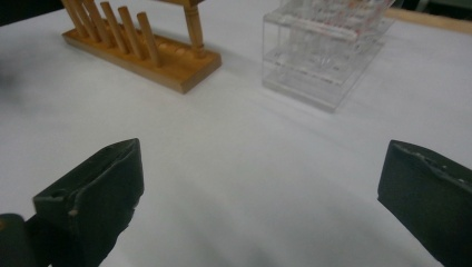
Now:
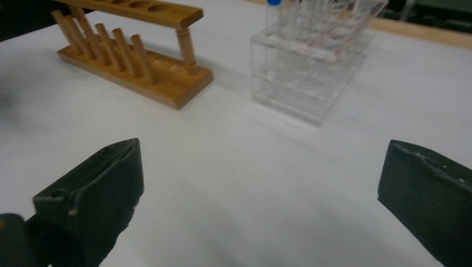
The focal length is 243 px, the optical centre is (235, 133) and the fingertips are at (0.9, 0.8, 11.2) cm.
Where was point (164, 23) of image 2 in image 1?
[171, 1]
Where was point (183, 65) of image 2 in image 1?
[190, 49]
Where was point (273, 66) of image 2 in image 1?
[285, 49]
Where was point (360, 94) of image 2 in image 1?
[376, 81]
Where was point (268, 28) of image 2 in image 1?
[282, 8]
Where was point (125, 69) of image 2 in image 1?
[130, 52]
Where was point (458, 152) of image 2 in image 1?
out of view
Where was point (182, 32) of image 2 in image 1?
[190, 12]
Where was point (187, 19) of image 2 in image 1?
out of view
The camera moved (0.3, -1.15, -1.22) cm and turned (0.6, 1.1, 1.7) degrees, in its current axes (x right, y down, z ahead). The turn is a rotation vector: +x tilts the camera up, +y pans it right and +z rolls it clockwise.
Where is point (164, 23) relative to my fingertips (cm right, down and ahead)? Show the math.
Match in image 1: (171, 1)
Lens distortion: small, but there's too little parallax to triangulate reliably
Estimated depth ≈ 23.5 cm
Right of the camera ≈ -6.9 cm
Down from the camera ≈ -10.8 cm
Offset = (right, down, depth) - fingertips = (-6.9, -10.8, 23.5) - (0.9, 0.8, 11.2) = (-7.8, -11.6, 12.3) cm
Would closing now pinch that exact spot? no
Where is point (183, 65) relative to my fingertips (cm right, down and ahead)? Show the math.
Match in image 1: (190, 49)
Lens distortion: small
Corrected for the turn = (190, 49) rotated by (-0.6, -1.1, -1.7) degrees = (183, 53)
Shift in y = 53 - 65 = -12 px
Pixels from centre = 53 - 133 = -80 px
Depth = (focal length × move down - pixels from centre × move ahead) / shift = (243 × (-1.15) - (-80) × (-1.22)) / (-12) = (-279.45 - 97.6) / (-12) = -377.05 / (-12) = 31.4 cm
Right of the camera ≈ -6.8 cm
Down from the camera ≈ -9.0 cm
Offset = (right, down, depth) - fingertips = (-6.8, -9.0, 31.4) - (0.9, 0.8, 11.2) = (-7.7, -9.8, 20.2) cm
Would closing now pinch that exact spot? no
